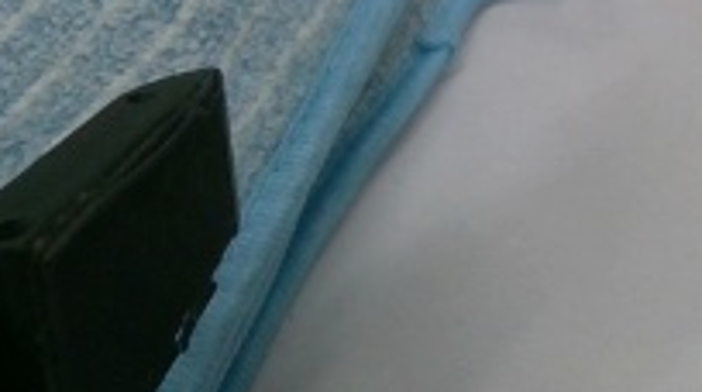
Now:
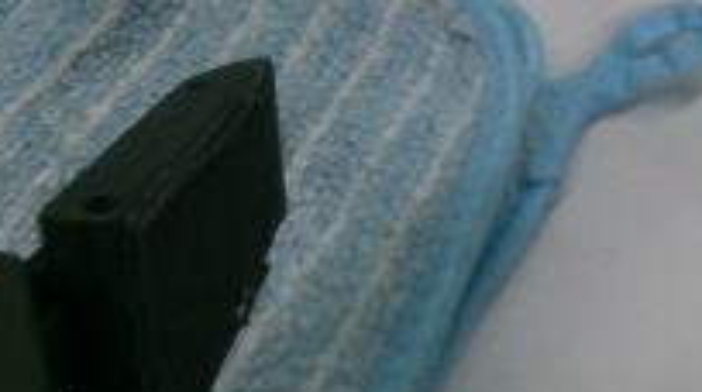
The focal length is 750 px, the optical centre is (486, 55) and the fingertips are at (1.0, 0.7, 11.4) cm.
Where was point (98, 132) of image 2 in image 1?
out of view
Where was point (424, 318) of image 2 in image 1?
[304, 137]
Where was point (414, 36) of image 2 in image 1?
out of view
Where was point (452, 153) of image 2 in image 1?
out of view
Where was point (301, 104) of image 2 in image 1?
out of view
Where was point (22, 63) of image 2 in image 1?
out of view
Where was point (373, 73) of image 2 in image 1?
out of view
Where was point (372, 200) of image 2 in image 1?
[256, 43]
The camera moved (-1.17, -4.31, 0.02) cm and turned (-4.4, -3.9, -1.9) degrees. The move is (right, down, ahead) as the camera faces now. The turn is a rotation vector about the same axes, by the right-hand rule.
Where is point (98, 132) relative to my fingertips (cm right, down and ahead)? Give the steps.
Same point in image 1: out of view, so can't triangulate
Estimated depth ≈ 15.1 cm
Right of the camera = (x - centre x) * depth / focal length = (98 - 486) * 15.1 / 750 = -7.8 cm
Down from the camera = (y - centre y) * depth / focal length = (132 - 55) * 15.1 / 750 = 1.6 cm
Offset = (right, down, depth) - fingertips = (-7.8, 1.6, 15.1) - (1.0, 0.7, 11.4) = (-8.8, 0.9, 3.7) cm
Would the fingertips close on that exact spot? no
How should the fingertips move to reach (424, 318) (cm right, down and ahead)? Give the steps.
Same point in image 1: (304, 137)
Lens distortion: small
With the camera's turn undone = (304, 137) rotated by (4.4, 3.9, 1.9) degrees = (356, 73)
Shift in y = 73 - 318 = -245 px
Pixels from centre = 73 - 55 = 18 px
Depth = (focal length * move down - pixels from centre * move ahead) / shift = (750 * (-4.31) - 18 * 0.02) / (-245) = (-3232.5 - 0.36) / (-245) = -3232.86 / (-245) = 13.2 cm
Right of the camera = (x - centre x) * depth / focal length = (424 - 486) * 13.2 / 750 = -1.1 cm
Down from the camera = (y - centre y) * depth / focal length = (318 - 55) * 13.2 / 750 = 4.6 cm
Offset = (right, down, depth) - fingertips = (-1.1, 4.6, 13.2) - (1.0, 0.7, 11.4) = (-2.1, 3.9, 1.8) cm
Would the fingertips close on that exact spot? no
